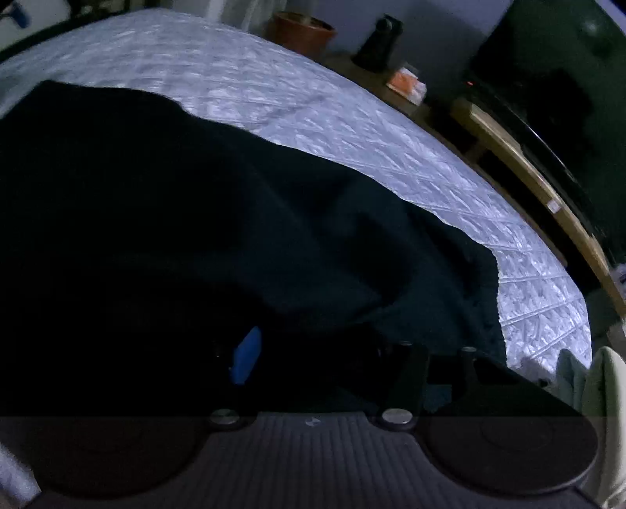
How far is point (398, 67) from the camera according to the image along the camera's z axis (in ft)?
3.410

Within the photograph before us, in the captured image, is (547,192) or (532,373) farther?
(547,192)

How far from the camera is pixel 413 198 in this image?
12.17 inches

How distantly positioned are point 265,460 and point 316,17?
4.795 ft

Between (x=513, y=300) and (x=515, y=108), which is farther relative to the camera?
(x=515, y=108)

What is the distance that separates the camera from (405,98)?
905 mm

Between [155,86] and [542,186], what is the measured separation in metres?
1.042

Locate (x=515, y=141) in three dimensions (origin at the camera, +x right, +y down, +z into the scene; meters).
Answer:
(0.731, -0.435, 0.798)

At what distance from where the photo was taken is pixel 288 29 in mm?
767

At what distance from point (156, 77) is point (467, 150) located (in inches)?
34.39

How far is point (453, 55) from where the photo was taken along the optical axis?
0.889 m

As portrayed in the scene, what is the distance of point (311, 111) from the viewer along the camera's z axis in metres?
0.333

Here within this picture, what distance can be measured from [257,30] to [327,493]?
1.345 m

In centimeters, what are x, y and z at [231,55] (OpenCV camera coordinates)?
(-12.2, -32.4, 36.4)

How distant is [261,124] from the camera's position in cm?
28.3

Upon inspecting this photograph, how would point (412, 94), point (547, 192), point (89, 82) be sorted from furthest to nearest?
point (412, 94), point (547, 192), point (89, 82)

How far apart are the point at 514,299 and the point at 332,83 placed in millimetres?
404

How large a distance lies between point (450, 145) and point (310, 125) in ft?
2.265

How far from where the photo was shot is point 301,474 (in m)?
0.041

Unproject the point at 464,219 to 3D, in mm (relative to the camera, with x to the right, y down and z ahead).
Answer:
(194, -56, 333)

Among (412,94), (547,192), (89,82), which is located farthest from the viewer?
(412,94)

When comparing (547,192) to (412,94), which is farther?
(412,94)

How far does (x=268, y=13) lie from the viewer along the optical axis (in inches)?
34.12
